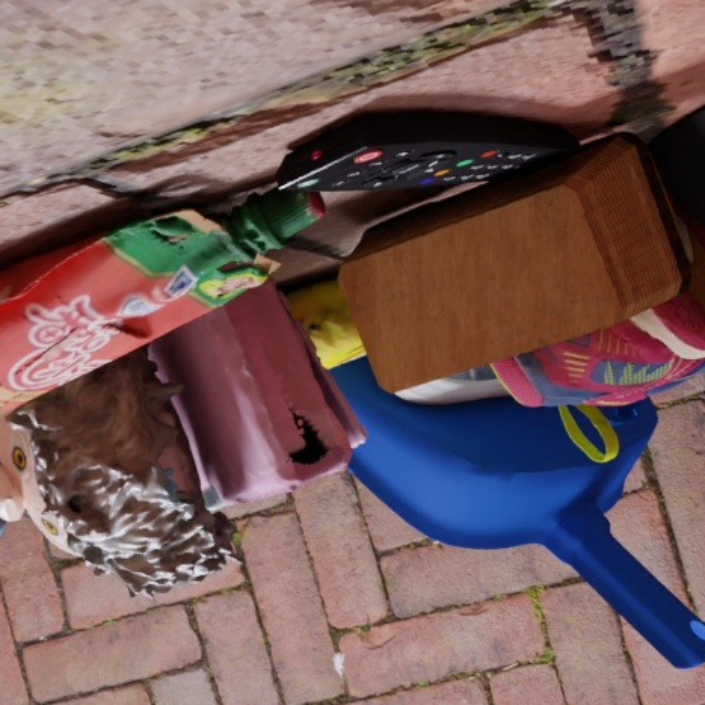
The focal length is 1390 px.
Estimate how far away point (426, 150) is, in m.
0.409
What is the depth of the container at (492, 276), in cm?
48.6
